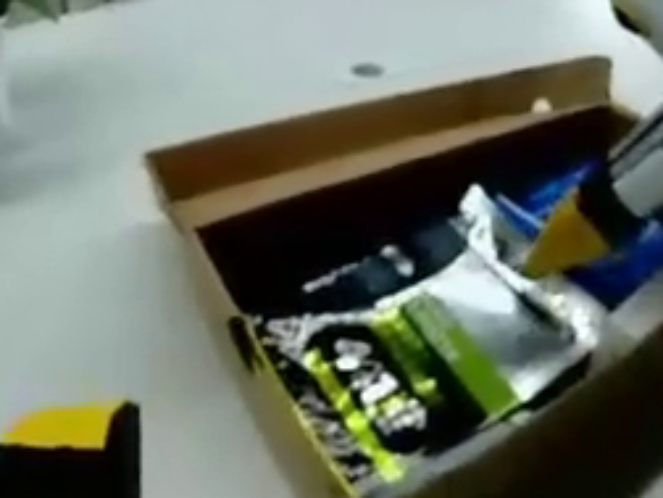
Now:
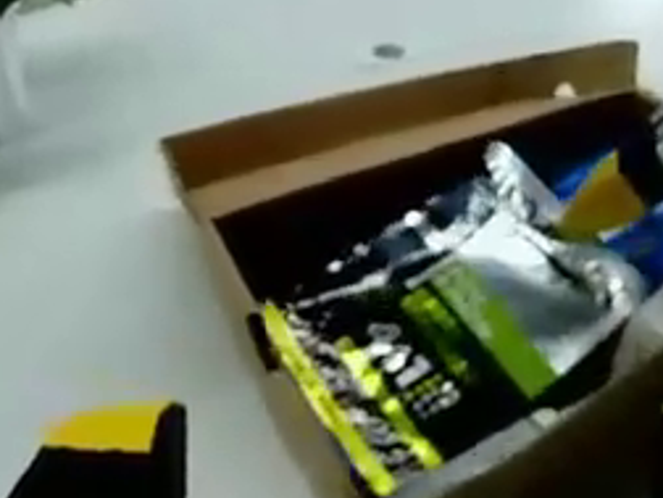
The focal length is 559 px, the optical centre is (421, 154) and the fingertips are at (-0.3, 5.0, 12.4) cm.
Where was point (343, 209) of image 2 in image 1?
[322, 222]
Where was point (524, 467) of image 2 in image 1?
[502, 461]
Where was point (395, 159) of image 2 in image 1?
[376, 171]
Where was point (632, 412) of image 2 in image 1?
[604, 411]
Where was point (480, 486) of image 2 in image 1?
[461, 477]
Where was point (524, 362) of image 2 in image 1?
[489, 385]
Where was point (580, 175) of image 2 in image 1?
[554, 191]
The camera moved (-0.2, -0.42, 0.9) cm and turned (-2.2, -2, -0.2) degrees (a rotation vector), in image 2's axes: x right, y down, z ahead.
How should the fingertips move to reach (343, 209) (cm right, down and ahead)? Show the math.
In image 1: (322, 222)
Lens distortion: too large to triangulate
Depth ~ 27.2 cm
Right of the camera = (x - centre x) * depth / focal length = (343 - 421) * 27.2 / 559 = -3.8 cm
Down from the camera = (y - centre y) * depth / focal length = (209 - 154) * 27.2 / 559 = 2.7 cm
From the fingertips = (right, down, depth) - fingertips = (-3.8, 2.7, 27.2) - (-0.3, 5.0, 12.4) = (-3.5, -2.3, 14.8) cm
Would the fingertips close on that exact spot? no
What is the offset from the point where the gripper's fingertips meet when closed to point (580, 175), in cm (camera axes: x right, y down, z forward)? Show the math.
In image 1: (554, 191)
Lens distortion: small
Corrected for the turn = (554, 191) rotated by (2.2, 2, 0.2) degrees = (574, 170)
Disparity in x = 574 - 580 = -6 px, too small to triangulate
Depth ~ 34.0 cm
Right of the camera ~ 9.9 cm
Down from the camera ~ 1.3 cm
From the fingertips = (right, down, depth) - fingertips = (9.9, 1.3, 34.0) - (-0.3, 5.0, 12.4) = (10.2, -3.7, 21.6) cm
Would the fingertips close on that exact spot? no
